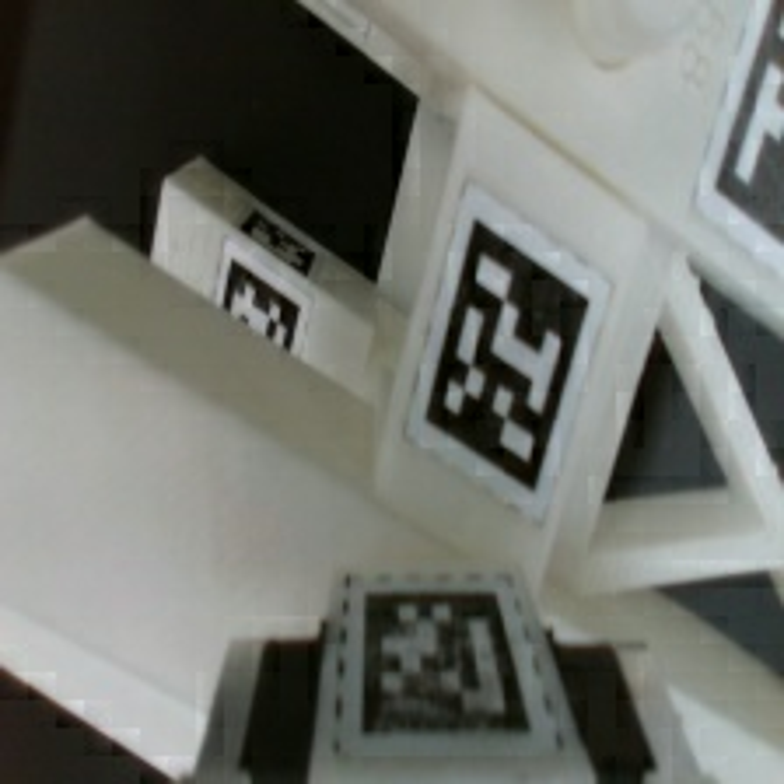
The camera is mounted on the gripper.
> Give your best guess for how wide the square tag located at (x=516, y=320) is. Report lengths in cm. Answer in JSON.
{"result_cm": 2.5}
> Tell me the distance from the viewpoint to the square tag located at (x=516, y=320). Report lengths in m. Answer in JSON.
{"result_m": 0.087}
